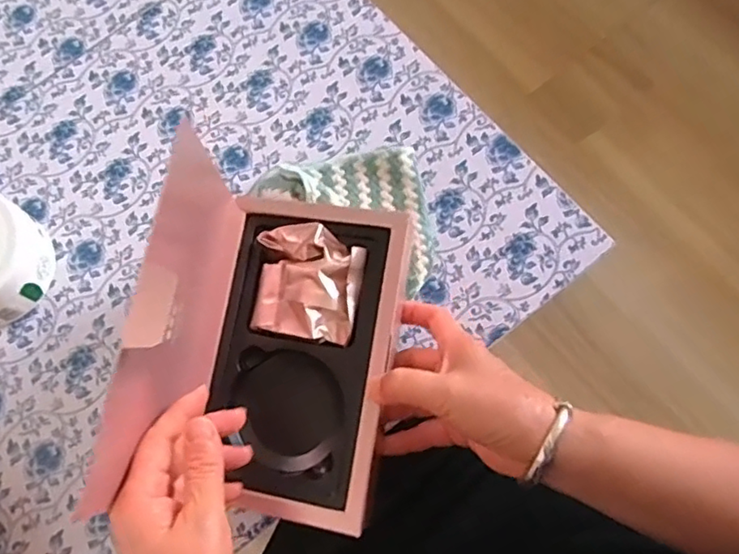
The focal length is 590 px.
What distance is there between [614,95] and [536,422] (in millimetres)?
1046

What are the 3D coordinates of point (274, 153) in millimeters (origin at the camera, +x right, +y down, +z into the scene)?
(-76, -98, 463)

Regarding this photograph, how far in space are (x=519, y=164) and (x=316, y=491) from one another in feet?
0.922

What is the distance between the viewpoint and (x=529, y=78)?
116.3cm

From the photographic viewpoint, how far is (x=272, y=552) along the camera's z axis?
0.404 metres

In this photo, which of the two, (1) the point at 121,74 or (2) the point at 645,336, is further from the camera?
(2) the point at 645,336

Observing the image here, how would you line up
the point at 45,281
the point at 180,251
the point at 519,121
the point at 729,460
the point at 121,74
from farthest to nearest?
1. the point at 519,121
2. the point at 121,74
3. the point at 45,281
4. the point at 180,251
5. the point at 729,460

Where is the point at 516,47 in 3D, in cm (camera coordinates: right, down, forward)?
(28.3, -45.0, 119.6)

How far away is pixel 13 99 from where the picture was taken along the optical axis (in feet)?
1.551

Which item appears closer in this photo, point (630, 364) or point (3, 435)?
point (3, 435)

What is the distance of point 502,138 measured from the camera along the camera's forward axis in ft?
1.539

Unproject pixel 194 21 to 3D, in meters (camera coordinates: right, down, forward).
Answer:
(-0.151, -0.220, 0.497)

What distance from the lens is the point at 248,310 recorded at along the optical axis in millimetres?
381

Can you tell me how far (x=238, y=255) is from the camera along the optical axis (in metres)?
0.384

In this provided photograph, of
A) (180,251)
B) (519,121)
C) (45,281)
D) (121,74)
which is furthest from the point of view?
(519,121)

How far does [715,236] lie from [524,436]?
94.5 centimetres

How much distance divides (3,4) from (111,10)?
0.103m

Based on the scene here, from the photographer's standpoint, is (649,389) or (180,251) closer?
(180,251)

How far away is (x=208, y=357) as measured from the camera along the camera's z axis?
1.196 feet

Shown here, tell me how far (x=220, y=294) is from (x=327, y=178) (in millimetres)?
130

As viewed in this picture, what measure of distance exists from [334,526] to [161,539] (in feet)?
0.353

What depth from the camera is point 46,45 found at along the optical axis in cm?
48.8

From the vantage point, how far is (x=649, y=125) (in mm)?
1204
